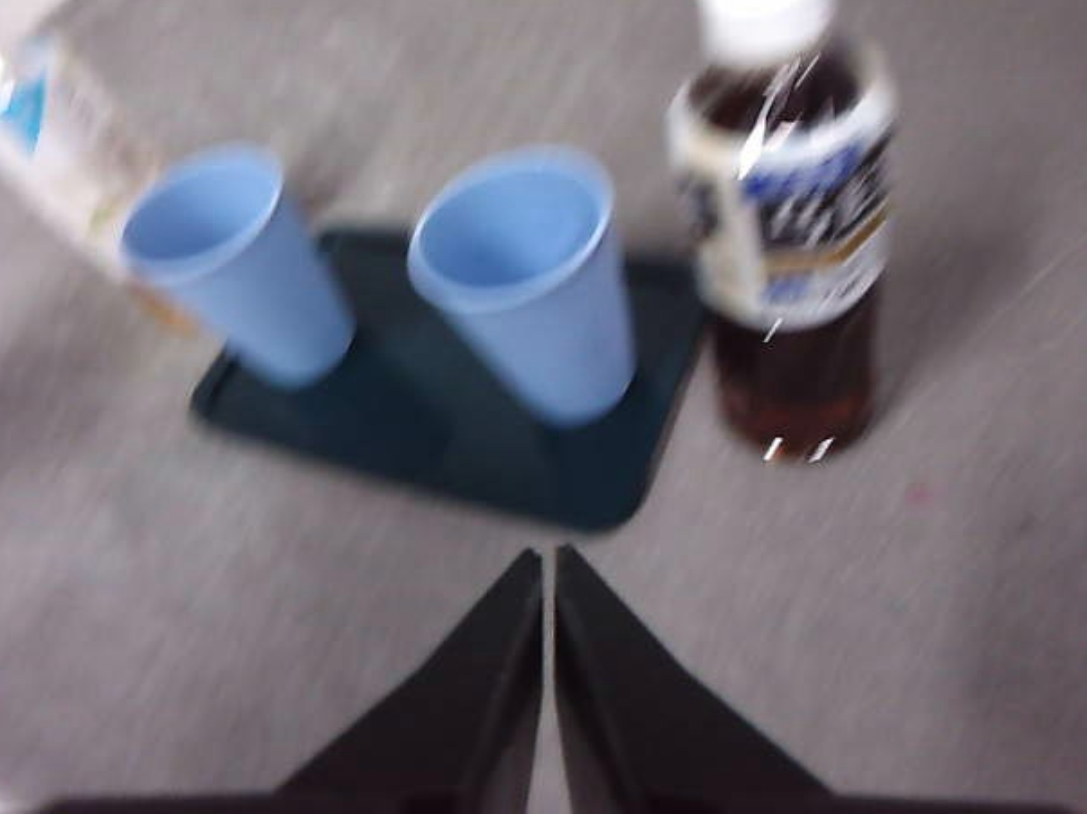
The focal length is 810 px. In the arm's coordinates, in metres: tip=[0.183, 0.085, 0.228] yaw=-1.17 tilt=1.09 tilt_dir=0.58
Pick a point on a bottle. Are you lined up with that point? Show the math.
Bottle: at (779, 128)
Spot straight below the gripper: below the picture
Offset right in the picture ≈ 0.055 m
Offset up in the picture ≈ 0.135 m
Picture right, in the arm's axes = (cos(yaw), sin(yaw)) = (cos(-1.17), sin(-1.17)) = (0.390, -0.921)
Picture up, in the arm's axes = (-sin(yaw), cos(yaw)) = (0.921, 0.390)
Move = offset right · picture right + offset up · picture up = 0.055 · (0.390, -0.921) + 0.135 · (0.921, 0.390) = (0.146, 0.002) m
New position = tip + move = (0.183, 0.085) + (0.146, 0.002) = (0.329, 0.087) m
Distance to move = √(0.146² + 0.002²) = 0.146 m
Lined up (within 0.02 m)? 0.146 ≥ 0.02, so no
